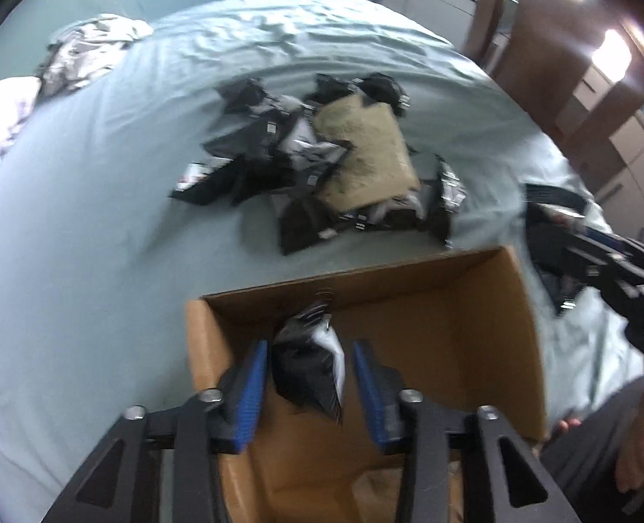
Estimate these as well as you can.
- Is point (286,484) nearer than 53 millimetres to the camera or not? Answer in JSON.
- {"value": false}
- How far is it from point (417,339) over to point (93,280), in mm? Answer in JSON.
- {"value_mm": 260}
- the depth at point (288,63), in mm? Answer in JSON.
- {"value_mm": 284}
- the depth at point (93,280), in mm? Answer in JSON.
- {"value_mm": 159}
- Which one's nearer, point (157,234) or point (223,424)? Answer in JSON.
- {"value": "point (223,424)"}
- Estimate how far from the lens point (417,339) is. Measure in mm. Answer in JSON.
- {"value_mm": 174}
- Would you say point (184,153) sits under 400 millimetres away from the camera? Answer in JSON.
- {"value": true}
